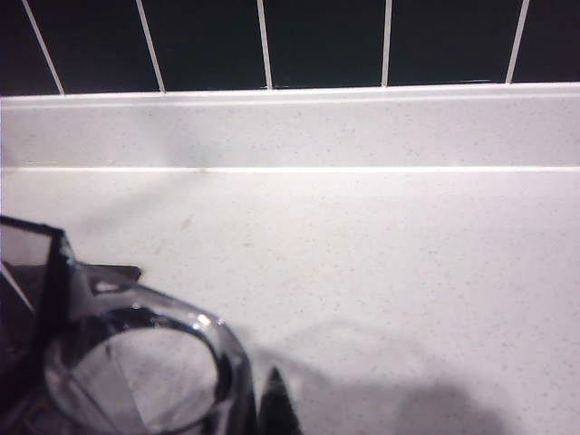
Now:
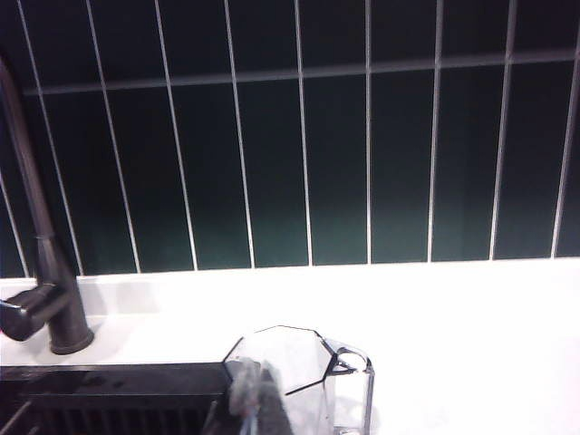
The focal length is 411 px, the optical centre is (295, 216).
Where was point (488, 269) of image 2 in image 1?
out of view
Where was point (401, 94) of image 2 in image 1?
out of view
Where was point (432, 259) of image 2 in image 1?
[514, 79]
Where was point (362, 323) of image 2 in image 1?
[359, 199]
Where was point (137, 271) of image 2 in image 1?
out of view
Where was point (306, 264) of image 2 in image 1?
[262, 86]
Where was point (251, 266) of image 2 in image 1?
[159, 89]
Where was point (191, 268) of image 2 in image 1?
[55, 91]
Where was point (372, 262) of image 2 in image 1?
[390, 84]
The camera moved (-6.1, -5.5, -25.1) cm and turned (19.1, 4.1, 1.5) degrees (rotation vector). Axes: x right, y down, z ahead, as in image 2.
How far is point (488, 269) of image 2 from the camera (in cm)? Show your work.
Same point in image 1: out of view, so can't triangulate
Depth by eye: about 52.5 cm
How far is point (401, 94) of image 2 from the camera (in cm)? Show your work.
Same point in image 1: out of view, so can't triangulate
Depth by eye: about 47.9 cm
